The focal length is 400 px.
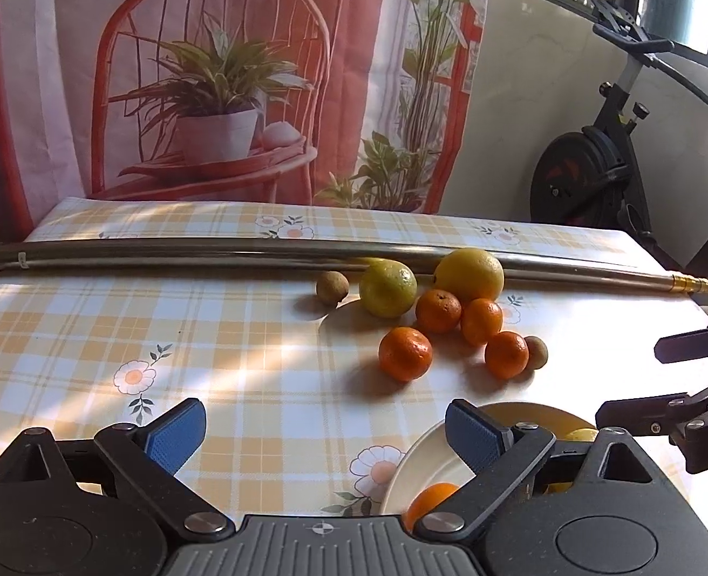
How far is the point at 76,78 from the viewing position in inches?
15.15

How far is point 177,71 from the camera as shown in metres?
0.482

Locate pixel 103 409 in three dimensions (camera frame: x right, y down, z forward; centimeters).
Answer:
(-16.3, 7.9, 21.9)

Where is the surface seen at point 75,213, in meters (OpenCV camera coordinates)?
(-0.347, -0.099, 0.414)

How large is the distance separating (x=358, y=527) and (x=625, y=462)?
70mm

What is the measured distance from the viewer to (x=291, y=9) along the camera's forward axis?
536 mm

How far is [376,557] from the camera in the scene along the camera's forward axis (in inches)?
2.01

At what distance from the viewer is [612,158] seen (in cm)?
101.8

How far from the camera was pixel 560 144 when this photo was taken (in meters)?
1.261

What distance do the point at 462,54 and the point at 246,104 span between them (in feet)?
1.957

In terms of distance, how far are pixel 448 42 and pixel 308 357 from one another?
862mm

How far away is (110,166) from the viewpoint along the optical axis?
0.498 metres

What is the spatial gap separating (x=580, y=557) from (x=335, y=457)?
19.7cm

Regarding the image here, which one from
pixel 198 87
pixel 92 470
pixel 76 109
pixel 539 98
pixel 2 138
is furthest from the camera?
pixel 539 98

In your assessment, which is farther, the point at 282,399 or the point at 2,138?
the point at 2,138

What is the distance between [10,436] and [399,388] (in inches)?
10.89

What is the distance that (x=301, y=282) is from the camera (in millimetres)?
355

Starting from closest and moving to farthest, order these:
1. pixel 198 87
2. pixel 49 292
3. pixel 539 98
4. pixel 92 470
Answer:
pixel 92 470, pixel 49 292, pixel 198 87, pixel 539 98

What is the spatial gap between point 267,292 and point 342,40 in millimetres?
551

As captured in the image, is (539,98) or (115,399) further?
(539,98)

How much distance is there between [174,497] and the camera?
6.3 centimetres

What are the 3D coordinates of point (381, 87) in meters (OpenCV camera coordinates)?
(0.063, -0.419, 0.774)

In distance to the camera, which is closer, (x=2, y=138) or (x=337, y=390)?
(x=337, y=390)
